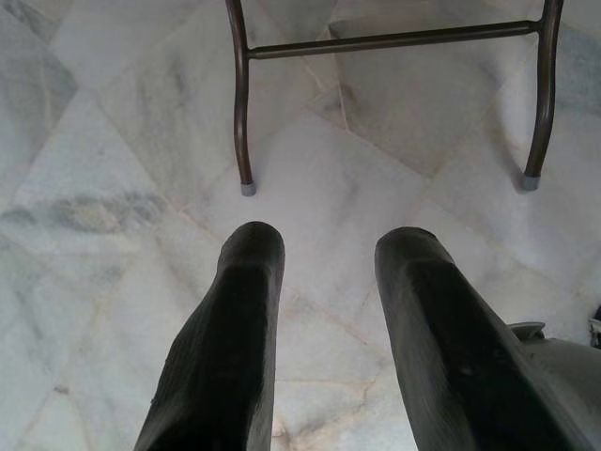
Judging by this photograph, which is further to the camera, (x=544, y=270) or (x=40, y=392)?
(x=40, y=392)

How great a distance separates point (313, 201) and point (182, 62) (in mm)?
373

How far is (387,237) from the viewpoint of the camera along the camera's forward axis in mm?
104

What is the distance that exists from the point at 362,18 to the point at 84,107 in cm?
56.4

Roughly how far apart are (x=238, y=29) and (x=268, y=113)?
6.51 inches

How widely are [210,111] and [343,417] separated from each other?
0.579m

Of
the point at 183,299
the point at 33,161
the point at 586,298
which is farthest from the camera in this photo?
the point at 33,161

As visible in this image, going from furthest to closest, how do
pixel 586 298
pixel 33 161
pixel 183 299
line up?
pixel 33 161 > pixel 183 299 > pixel 586 298

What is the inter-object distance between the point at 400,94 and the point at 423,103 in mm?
41

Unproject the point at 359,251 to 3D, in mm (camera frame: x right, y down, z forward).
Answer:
(96, 46, 639)

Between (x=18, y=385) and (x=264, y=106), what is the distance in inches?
27.96

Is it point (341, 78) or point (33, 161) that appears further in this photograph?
point (33, 161)

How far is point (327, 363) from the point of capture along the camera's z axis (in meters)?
0.634

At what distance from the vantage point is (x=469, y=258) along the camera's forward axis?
0.610 meters

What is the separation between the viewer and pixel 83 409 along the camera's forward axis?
713 mm

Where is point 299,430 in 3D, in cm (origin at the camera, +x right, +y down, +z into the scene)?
(-0.3, 34.3, 63.4)

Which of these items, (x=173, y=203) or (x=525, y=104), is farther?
(x=173, y=203)

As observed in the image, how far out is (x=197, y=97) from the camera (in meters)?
0.721

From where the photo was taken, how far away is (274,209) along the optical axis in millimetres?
671

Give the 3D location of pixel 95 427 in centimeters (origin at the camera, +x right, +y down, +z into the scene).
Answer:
(-37.6, 37.5, 70.5)

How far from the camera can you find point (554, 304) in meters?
0.583

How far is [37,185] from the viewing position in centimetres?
77.7

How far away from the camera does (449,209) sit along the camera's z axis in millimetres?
622
